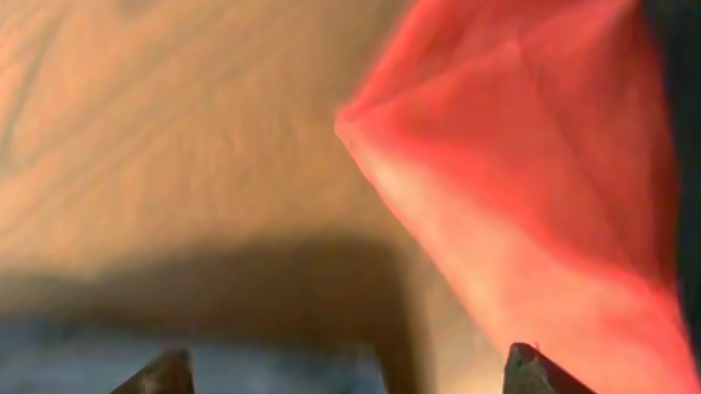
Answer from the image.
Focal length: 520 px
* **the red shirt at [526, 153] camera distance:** 0.134 meters
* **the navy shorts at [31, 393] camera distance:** 0.286 meters
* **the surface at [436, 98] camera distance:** 0.145 meters
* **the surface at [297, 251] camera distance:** 0.188 meters
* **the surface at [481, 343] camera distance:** 0.158 meters
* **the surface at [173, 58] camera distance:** 0.213 meters
